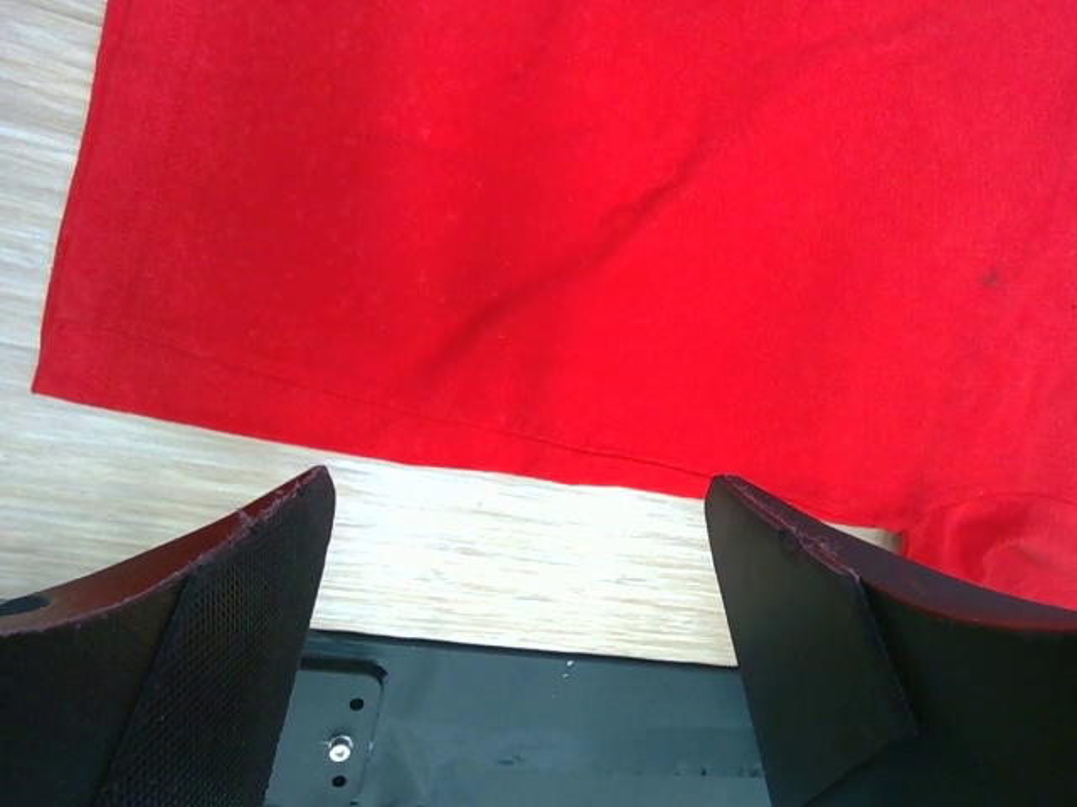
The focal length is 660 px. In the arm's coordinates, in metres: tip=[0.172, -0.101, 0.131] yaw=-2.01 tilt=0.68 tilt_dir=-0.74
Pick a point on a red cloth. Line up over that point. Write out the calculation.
Red cloth: pixel (670, 244)
Spot straight below the gripper: (456, 385)
Error right in the picture: about 0.088 m
Error up in the picture: about 0.056 m
Picture right, in the arm's axes = (cos(yaw), sin(yaw)) = (cos(-2.01), sin(-2.01)) = (-0.425, -0.905)
Picture up, in the arm's axes = (-sin(yaw), cos(yaw)) = (0.905, -0.425)
Move = error right * picture right + error up * picture up = 0.088 * (-0.425, -0.905) + 0.056 * (0.905, -0.425) = (0.013, -0.103) m
New position = tip + move = (0.172, -0.101) + (0.013, -0.103) = (0.185, -0.204) m
Distance to move = sqrt(0.013^2 + (-0.103)^2) = 0.104 m
Lined up before moving (within 0.02 m)? 0.104 >= 0.02, so no
